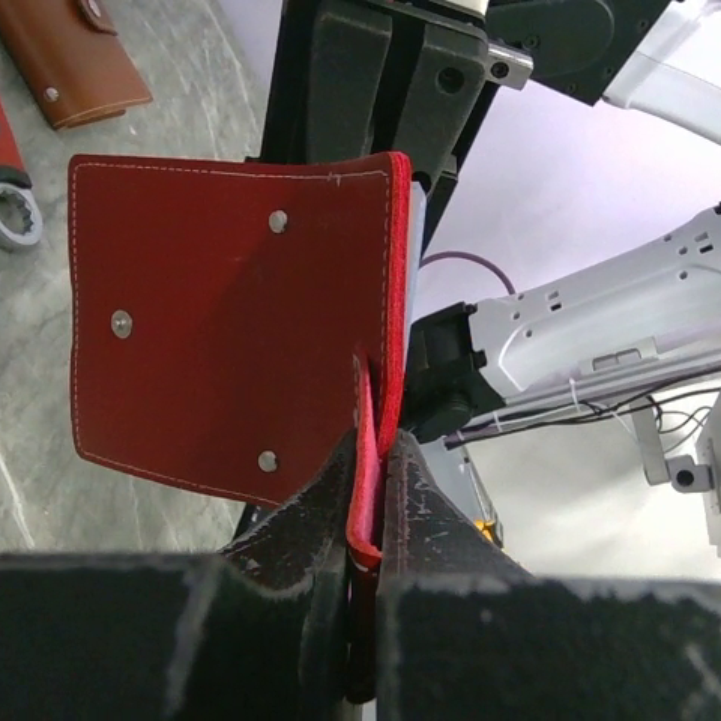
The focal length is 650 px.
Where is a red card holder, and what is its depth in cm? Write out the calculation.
Location: (238, 259)
Endpoints: (239, 164), (243, 499)
Size in the image = √((243 − 239)² + (499 − 164)²) = 335 px
Real size ≈ 8.4 cm
Distance from the camera = focal length × real size / size in the image = 650 × 8.4 / 335 = 16.3 cm
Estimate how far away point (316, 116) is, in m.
0.20
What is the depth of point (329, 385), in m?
0.15
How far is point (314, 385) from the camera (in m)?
0.16
